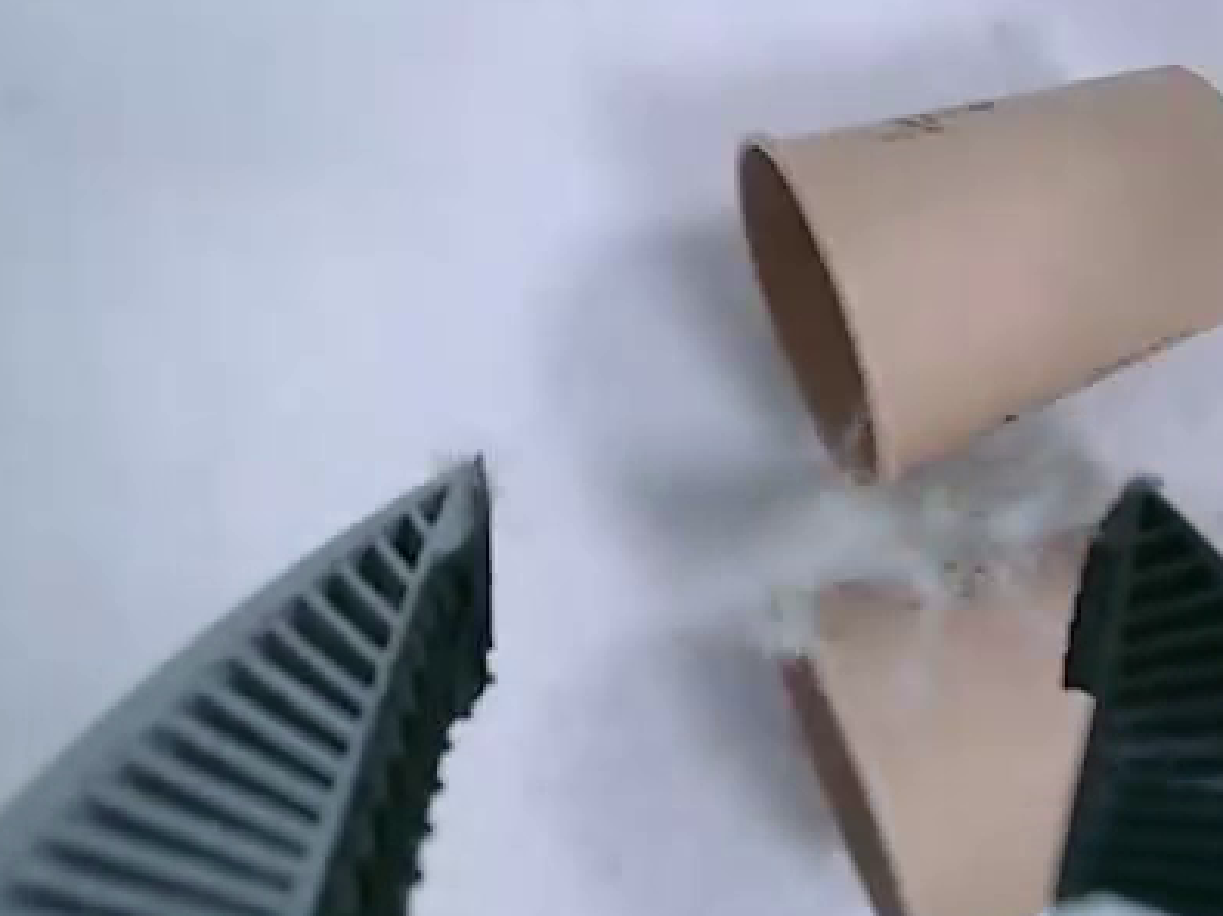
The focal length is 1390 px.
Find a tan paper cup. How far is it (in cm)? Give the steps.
Position in the image: (961, 264)
Edges: (973, 107), (1068, 392)
Size in pixels = sqrt((1068 - 973)**2 + (392 - 107)**2) = 300 px
Physical size ~ 5.7 cm
Depth = focal length * physical size / size in pixels = 1390 * 5.7 / 300 = 26.4 cm
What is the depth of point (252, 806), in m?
0.09
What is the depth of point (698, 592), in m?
0.31
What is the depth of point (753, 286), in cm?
32.2
